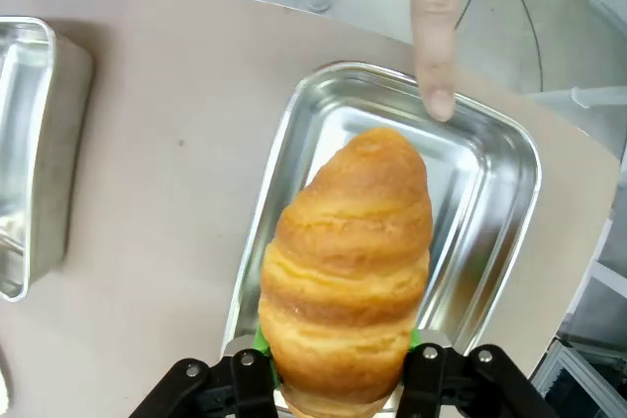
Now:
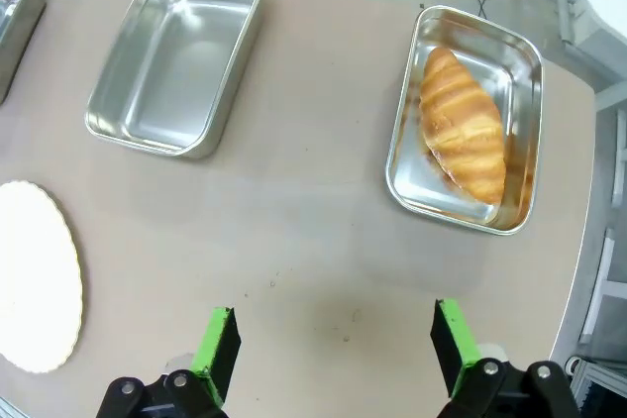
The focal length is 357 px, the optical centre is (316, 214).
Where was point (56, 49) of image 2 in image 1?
out of view
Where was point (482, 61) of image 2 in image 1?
[435, 132]
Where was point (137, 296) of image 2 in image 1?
[41, 376]
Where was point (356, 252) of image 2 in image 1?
hidden
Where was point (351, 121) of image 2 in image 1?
[208, 235]
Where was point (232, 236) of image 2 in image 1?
[100, 347]
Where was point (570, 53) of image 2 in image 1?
[592, 8]
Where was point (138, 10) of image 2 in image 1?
out of view
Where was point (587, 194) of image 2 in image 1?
[558, 321]
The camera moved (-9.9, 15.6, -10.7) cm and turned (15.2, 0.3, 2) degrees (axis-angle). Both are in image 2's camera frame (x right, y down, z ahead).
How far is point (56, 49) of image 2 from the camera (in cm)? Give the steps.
Same point in image 1: out of view, so can't triangulate
Depth by eye ≈ 32.4 cm
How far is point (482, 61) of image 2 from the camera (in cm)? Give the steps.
Same point in image 1: (435, 132)
Lens distortion: too large to triangulate
Depth by eye ≈ 31.0 cm
